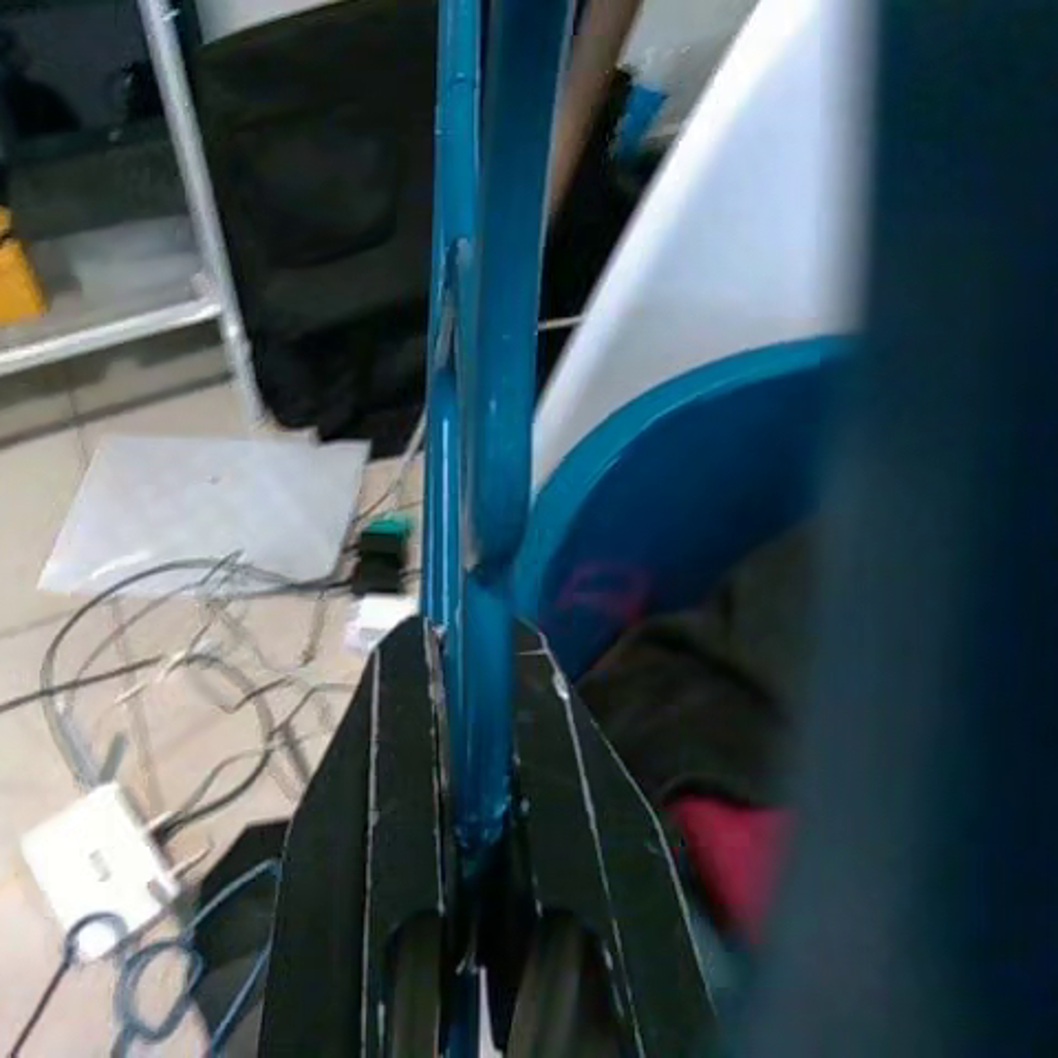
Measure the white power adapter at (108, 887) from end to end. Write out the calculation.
Actual size ~ 13.9 cm
Edge pixels: (60, 811), (137, 932)
Apparent size = sqrt((137 - 60)**2 + (932 - 811)**2) = 143 px
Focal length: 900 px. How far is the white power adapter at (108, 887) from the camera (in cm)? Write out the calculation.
Depth = focal length * actual size / apparent size = 900 * 13.9 / 143 = 87.5 cm
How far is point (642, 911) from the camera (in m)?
0.067
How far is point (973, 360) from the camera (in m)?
0.062
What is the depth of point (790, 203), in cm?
35.3
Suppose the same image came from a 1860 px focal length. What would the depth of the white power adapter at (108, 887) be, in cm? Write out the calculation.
Depth = focal length * actual size / apparent size = 1860 * 13.9 / 143 = 180.8 cm
